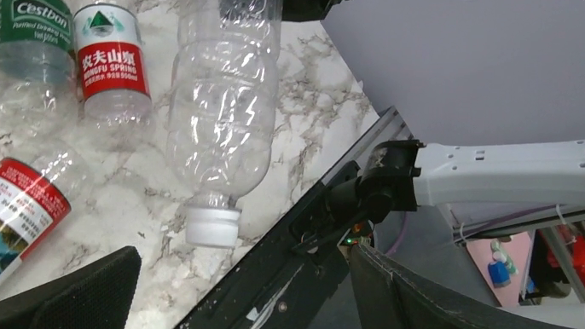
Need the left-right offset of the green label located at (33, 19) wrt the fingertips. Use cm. 18.0 to the left
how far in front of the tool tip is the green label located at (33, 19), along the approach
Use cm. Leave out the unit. 23.4
